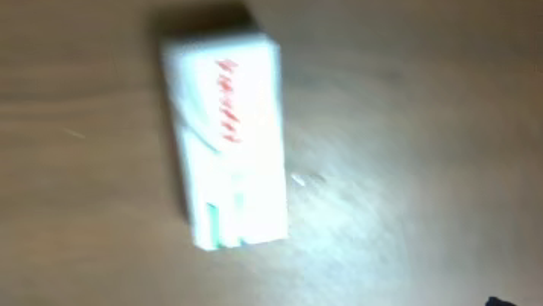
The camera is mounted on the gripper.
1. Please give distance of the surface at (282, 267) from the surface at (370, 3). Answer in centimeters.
17.9 cm
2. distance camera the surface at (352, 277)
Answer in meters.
0.366 m
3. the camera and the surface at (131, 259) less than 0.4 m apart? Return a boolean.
True
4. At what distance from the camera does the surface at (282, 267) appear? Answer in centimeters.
34.4 cm
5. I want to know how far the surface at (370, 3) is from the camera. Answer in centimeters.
27.8 cm
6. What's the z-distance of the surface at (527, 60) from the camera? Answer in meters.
0.323 m
